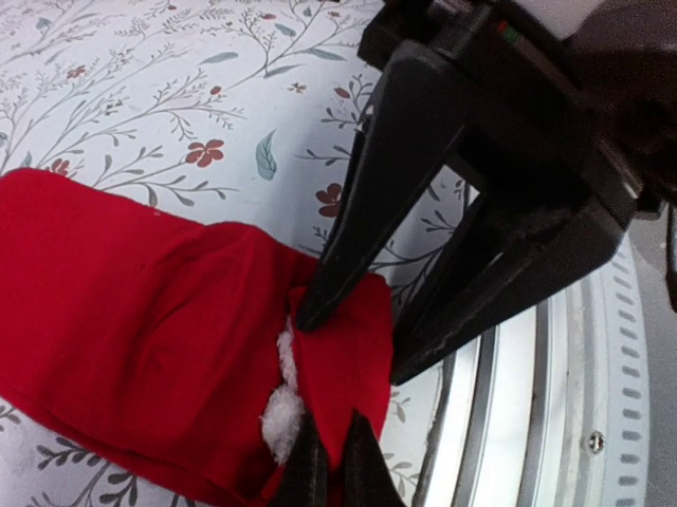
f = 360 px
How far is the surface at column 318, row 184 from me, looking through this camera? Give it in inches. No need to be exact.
Its depth is about 6 in.
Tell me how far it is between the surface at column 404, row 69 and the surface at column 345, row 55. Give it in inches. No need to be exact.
About 7 in apart.
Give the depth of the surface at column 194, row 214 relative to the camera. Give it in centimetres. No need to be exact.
Depth: 13 cm.
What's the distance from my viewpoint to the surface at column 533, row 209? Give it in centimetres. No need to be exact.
9 cm.
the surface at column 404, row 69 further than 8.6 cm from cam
no
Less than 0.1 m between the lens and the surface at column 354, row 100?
no
